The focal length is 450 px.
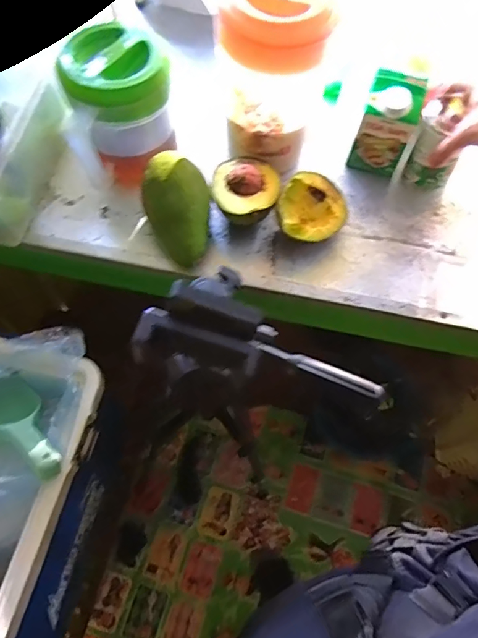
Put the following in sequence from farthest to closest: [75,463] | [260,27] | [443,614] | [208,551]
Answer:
1. [208,551]
2. [75,463]
3. [260,27]
4. [443,614]

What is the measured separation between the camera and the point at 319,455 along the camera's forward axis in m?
1.337

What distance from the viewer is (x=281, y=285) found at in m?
0.586

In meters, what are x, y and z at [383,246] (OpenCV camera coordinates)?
(0.194, -0.097, 0.610)

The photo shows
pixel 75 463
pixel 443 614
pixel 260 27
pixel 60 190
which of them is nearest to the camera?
pixel 443 614

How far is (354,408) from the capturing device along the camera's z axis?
133.5 centimetres

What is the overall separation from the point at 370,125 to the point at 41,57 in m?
0.512

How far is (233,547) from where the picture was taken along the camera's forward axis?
3.713ft

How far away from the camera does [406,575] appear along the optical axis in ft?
1.562

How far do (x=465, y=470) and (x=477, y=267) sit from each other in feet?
2.842

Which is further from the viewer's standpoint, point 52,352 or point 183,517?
point 183,517

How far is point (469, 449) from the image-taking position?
123.9 centimetres

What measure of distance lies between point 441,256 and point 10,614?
2.201ft

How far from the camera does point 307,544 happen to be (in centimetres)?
124.9

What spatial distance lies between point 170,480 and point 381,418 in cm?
64.0

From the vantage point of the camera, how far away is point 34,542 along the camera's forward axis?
1.728 feet

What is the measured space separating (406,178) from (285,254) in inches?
9.19

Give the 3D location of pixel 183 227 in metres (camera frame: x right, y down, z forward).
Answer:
(-0.069, -0.112, 0.559)

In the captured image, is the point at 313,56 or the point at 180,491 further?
the point at 180,491

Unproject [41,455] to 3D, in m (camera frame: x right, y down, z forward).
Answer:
(-0.236, 0.163, 0.541)

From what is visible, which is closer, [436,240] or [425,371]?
[436,240]

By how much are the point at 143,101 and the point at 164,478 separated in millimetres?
1052

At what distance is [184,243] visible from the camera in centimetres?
56.7
